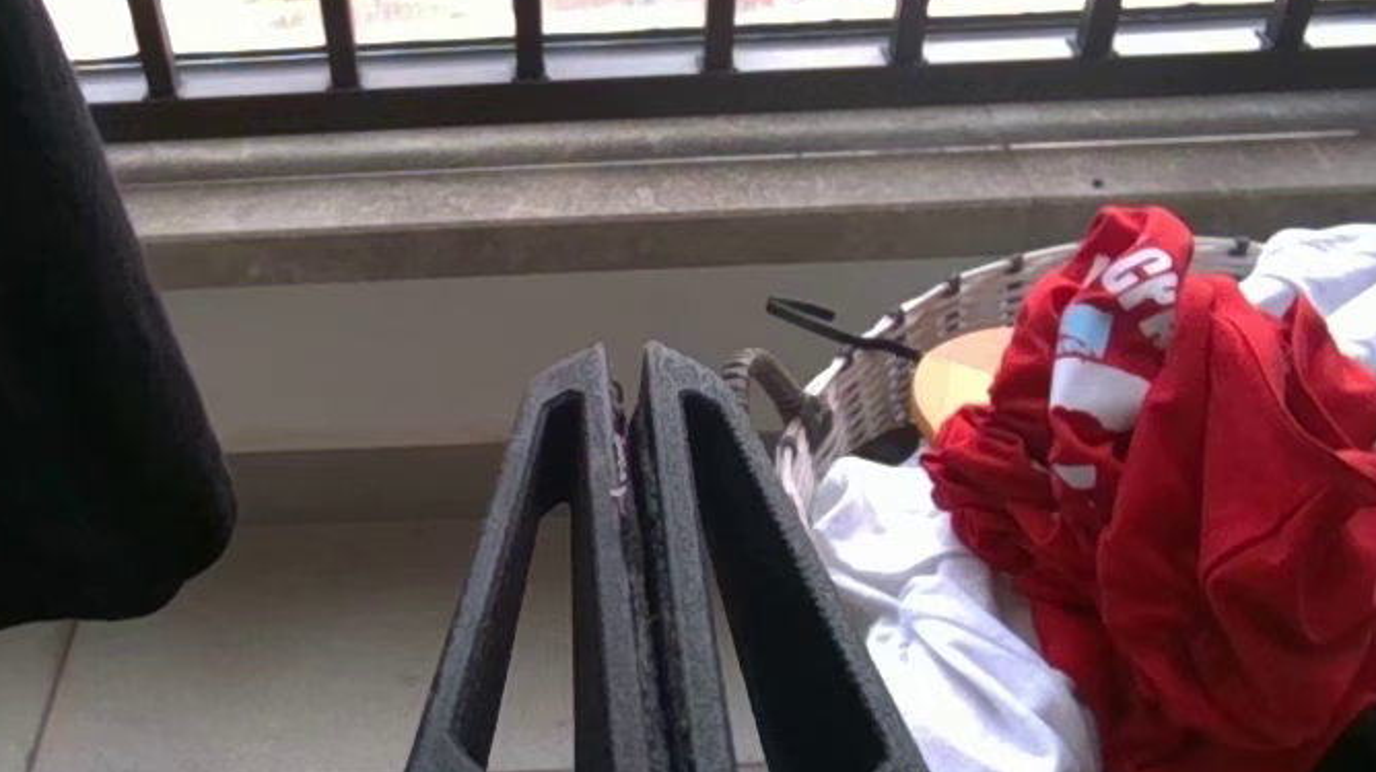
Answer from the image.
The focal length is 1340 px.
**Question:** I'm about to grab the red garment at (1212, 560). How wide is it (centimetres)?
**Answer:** approximately 19cm

